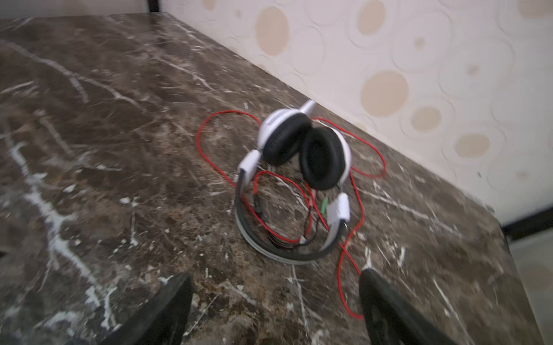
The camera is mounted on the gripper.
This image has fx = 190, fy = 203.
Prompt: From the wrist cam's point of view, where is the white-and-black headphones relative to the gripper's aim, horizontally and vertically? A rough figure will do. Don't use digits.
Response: right: two centimetres and up: zero centimetres

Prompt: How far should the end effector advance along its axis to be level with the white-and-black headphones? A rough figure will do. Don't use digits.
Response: twenty-two centimetres

